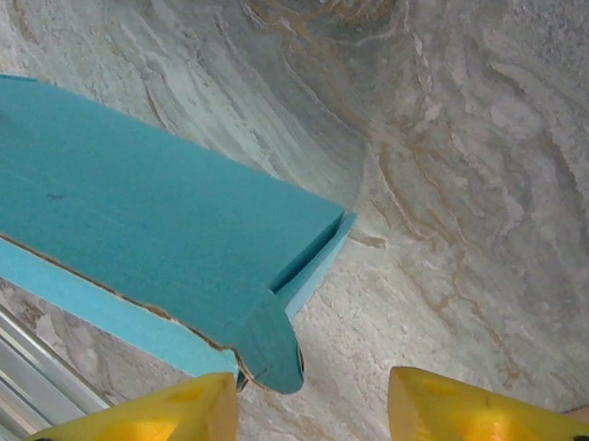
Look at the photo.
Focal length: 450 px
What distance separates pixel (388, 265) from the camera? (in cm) About 23.2 cm
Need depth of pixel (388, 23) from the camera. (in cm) About 21.1 cm
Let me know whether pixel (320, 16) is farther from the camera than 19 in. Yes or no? No
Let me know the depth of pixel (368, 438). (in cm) About 25.3 cm
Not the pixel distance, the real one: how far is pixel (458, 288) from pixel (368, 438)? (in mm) About 103 mm
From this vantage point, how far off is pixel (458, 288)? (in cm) About 22.4 cm
